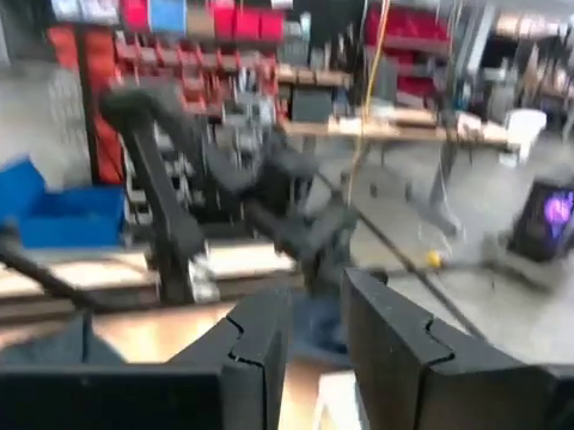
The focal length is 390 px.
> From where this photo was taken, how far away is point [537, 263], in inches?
99.4 inches
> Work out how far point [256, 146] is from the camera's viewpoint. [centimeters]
232.7 centimeters
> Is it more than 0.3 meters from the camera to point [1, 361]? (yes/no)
Yes
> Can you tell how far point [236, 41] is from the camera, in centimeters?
206.7 centimeters
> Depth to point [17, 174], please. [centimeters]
220.8 centimeters
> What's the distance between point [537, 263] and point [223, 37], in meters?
2.402 meters
